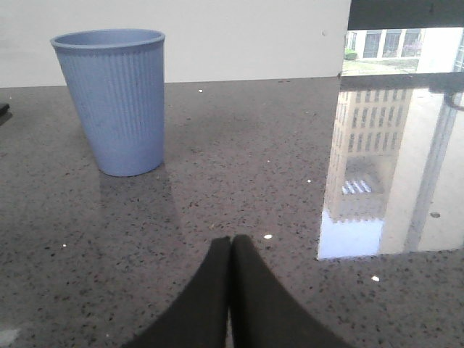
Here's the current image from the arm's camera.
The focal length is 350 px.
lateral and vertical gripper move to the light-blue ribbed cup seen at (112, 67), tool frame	left by 8.2cm / up by 4.9cm
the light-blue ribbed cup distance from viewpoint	24.4cm
